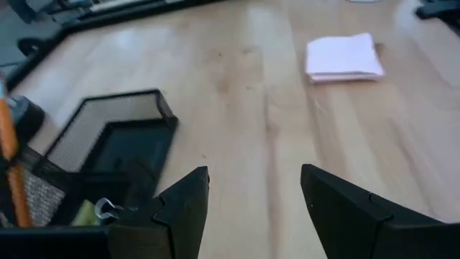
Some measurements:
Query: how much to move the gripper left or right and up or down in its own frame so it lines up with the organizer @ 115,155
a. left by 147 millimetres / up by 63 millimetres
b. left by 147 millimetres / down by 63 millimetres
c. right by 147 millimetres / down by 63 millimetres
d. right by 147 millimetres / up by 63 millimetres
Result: b.
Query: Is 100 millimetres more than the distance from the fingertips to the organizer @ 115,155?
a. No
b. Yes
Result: a.
